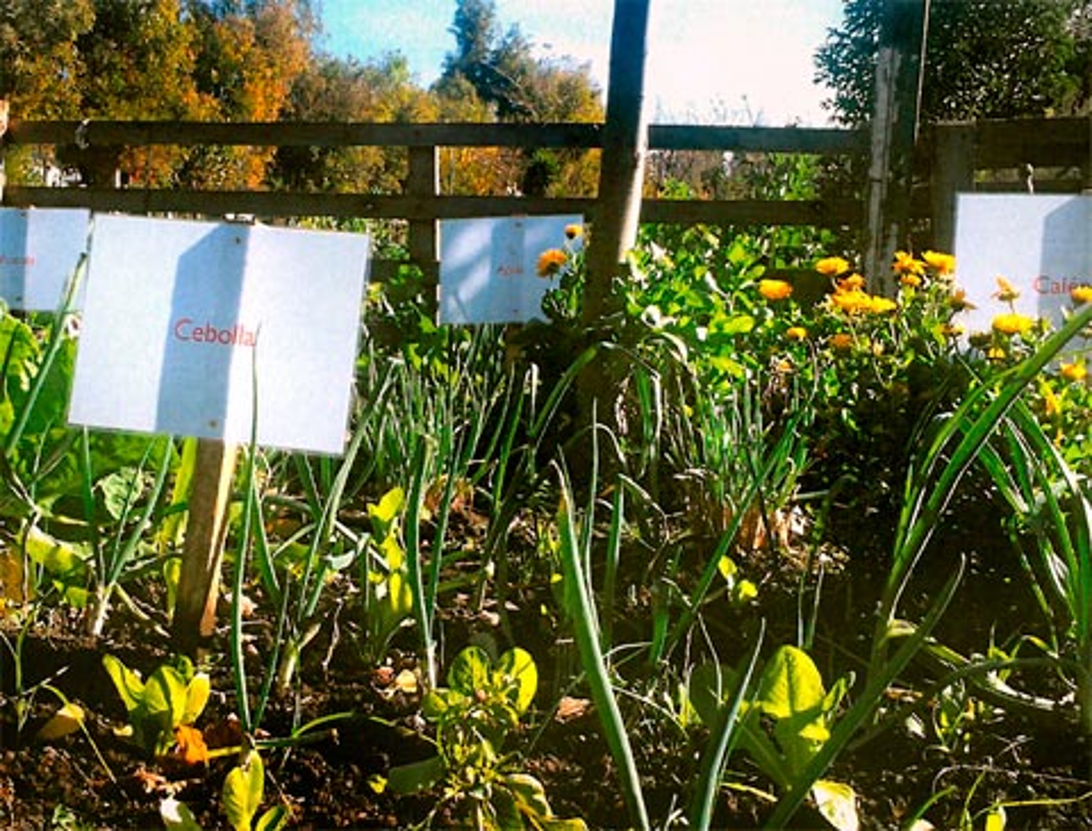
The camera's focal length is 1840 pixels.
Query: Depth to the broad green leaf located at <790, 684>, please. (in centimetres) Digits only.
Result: 179.8
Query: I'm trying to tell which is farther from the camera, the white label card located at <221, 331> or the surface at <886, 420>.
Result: surface at <886, 420>
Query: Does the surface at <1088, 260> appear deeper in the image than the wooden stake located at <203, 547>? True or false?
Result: true
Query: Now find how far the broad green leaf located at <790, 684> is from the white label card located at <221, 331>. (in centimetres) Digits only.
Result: 66.4
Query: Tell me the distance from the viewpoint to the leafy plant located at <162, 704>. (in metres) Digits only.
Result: 1.802
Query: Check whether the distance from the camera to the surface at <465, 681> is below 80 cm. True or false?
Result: false
